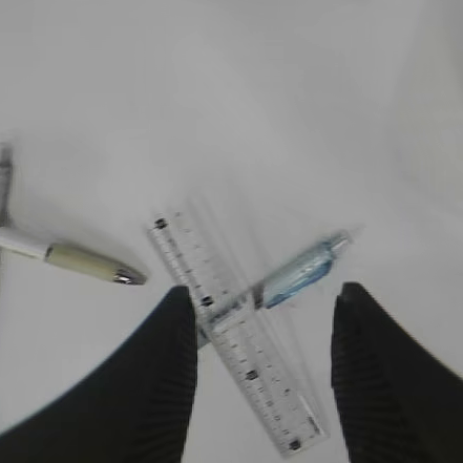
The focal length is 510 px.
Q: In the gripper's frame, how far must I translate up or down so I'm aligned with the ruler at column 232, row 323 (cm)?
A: Down 11.1 cm.
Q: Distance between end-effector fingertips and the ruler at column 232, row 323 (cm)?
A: 17.2 cm.
